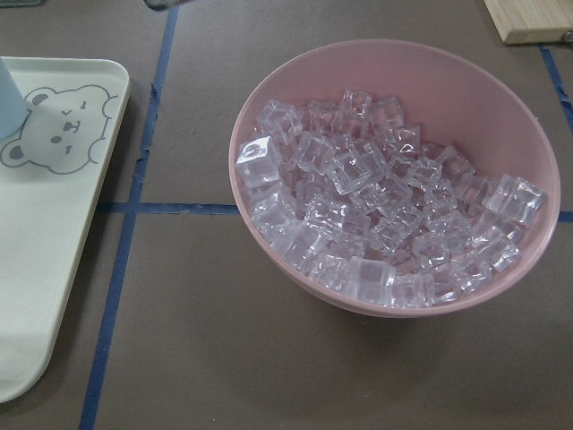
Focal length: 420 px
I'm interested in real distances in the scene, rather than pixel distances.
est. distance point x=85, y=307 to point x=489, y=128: 32.5 cm
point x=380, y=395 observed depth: 28.7 cm
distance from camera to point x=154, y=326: 30.6 cm
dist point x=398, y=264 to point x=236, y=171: 12.4 cm
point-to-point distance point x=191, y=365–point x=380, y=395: 13.3 cm
